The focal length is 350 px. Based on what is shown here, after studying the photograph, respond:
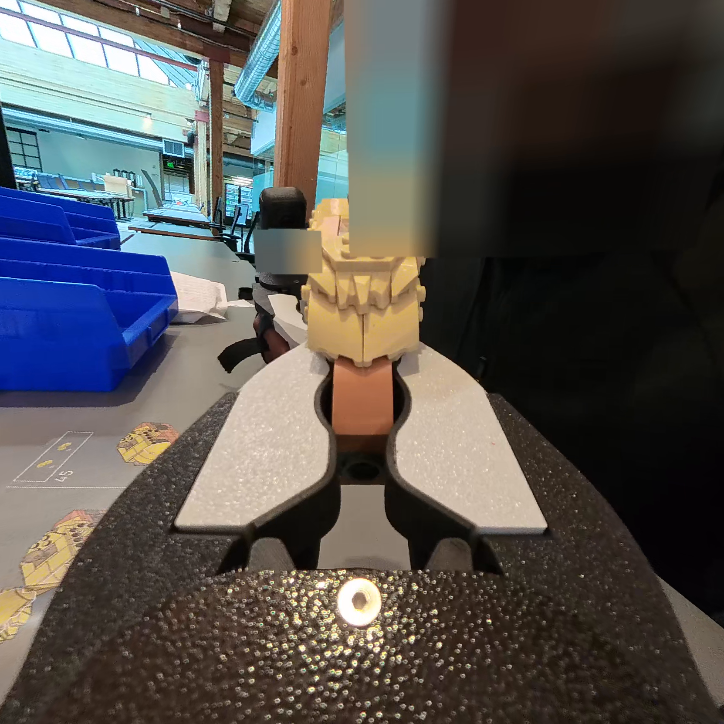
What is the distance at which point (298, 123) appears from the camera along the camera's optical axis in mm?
1575

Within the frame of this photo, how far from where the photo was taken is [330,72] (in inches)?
166.90

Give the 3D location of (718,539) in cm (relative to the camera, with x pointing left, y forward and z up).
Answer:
(-25.8, 25.1, -12.7)

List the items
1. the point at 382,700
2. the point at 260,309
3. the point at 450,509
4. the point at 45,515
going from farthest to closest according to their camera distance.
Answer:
the point at 260,309
the point at 45,515
the point at 450,509
the point at 382,700

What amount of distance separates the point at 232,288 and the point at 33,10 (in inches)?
261.14

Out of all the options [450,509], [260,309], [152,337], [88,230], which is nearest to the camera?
[450,509]

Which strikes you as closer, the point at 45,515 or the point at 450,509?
the point at 450,509

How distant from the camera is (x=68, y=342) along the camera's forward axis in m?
0.299

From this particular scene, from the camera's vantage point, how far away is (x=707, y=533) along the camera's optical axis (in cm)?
25.3

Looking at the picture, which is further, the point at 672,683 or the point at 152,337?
the point at 152,337

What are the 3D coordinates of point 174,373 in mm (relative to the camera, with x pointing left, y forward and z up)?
(205, 387, -11)

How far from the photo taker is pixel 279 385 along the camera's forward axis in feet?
0.316

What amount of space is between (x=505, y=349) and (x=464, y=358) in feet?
0.183

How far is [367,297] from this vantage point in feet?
0.317

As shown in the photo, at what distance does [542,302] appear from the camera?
0.309m

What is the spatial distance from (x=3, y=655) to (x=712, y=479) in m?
0.378

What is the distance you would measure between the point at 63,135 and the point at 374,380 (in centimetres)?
725.9

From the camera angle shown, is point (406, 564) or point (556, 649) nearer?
point (556, 649)

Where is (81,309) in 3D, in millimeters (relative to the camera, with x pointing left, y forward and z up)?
(229, 289, 43)

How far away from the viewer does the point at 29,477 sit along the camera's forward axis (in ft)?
0.729

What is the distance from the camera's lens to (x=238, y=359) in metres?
0.365

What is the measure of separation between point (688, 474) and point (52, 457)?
17.42 inches

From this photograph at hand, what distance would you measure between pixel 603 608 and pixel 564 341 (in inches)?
11.17
